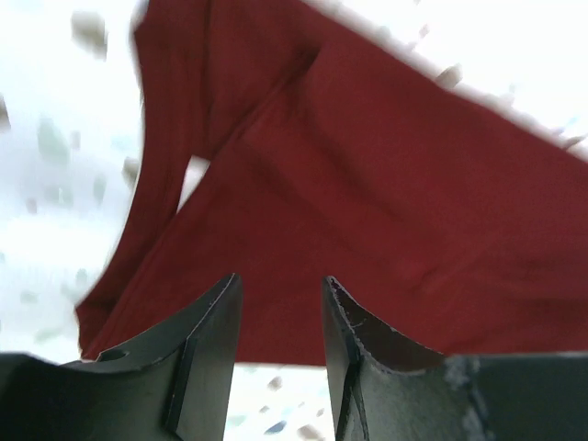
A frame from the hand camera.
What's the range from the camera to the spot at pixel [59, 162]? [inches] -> Approximately 7.7 in.
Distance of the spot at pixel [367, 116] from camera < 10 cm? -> No.
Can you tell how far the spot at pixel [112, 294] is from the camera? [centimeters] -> Approximately 21.5 cm.
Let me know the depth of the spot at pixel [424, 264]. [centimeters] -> Approximately 29.7 cm.
